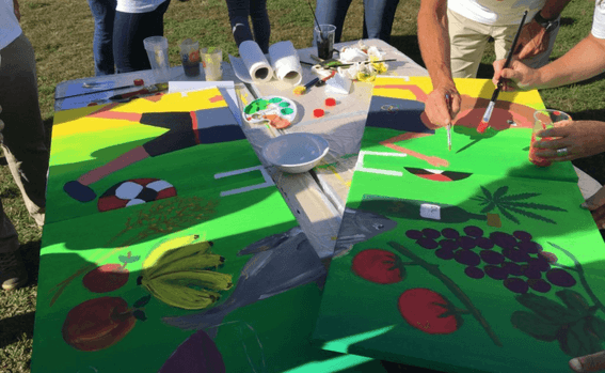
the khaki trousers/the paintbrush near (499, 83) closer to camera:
paintbrush
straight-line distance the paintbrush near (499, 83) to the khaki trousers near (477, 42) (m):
0.46
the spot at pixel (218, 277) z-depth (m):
0.91
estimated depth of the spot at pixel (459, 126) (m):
1.25
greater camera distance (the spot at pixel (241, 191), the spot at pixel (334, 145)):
spot at pixel (334, 145)
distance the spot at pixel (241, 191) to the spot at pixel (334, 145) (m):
0.29
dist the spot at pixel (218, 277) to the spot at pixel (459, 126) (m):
0.69
